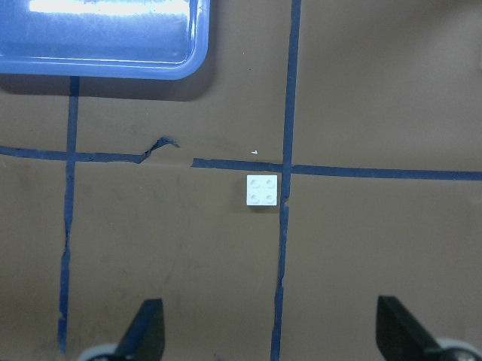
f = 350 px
> How wide is the small white block at [261, 187] from the gripper's point of view?
[A] 0.7in
[B] 2.2in
[C] 3.7in
[D] 1.2in
[D]
> What's the distance to the large shallow blue plastic tray at [146, 39] from the camera position?
[A] 15.1in
[B] 7.3in
[A]
> Range to the small white block at [261, 187]?
[A] 14.4in
[B] 8.9in
[A]
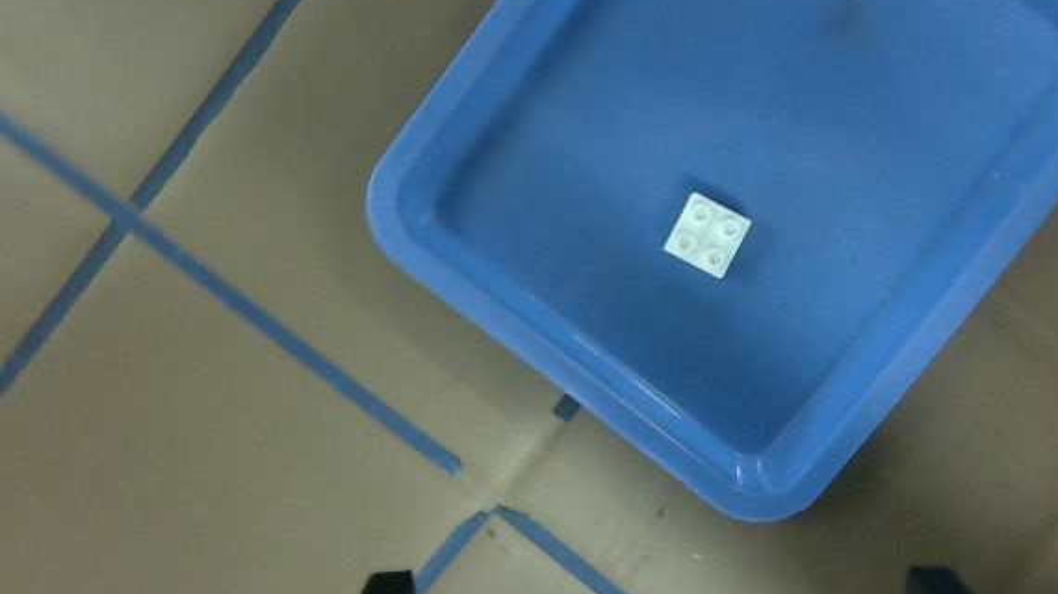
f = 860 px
> What's the distance to the large shallow blue plastic tray at [867, 36] from the camera position?
[A] 11.4in
[B] 16.9in
[C] 37.2in
[D] 25.1in
[B]
> Range to the small white block at [708, 234]?
[A] 34.1in
[B] 7.9in
[C] 3.8in
[D] 16.4in
[D]
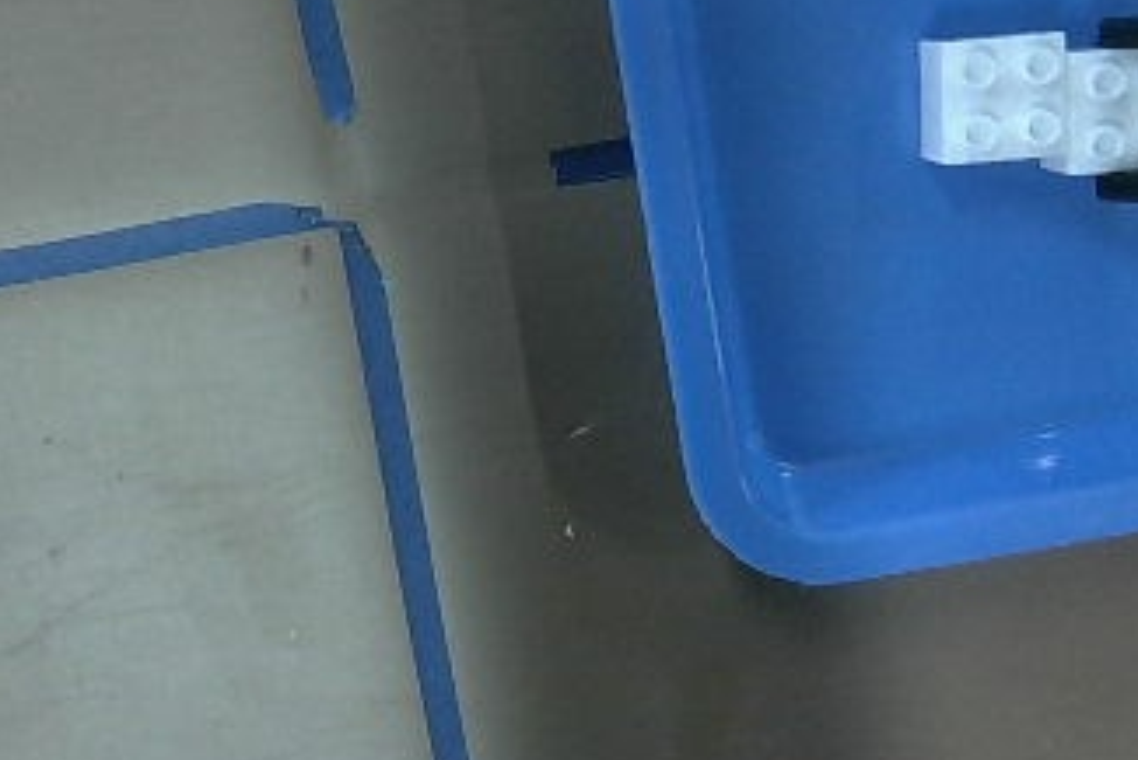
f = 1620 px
> What's the distance to the small white block at [992, 89] from the camera position?
[A] 16.4in
[B] 8.3in
[A]
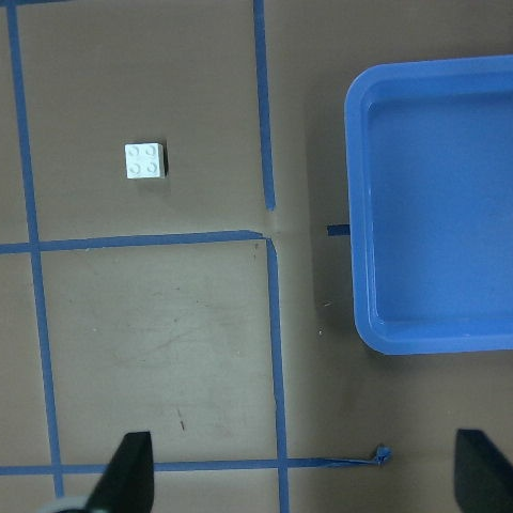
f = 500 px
> What's the distance to the small white block at [144, 162] from the camera position?
[A] 11.9in
[B] 18.5in
[C] 28.9in
[D] 45.1in
[B]
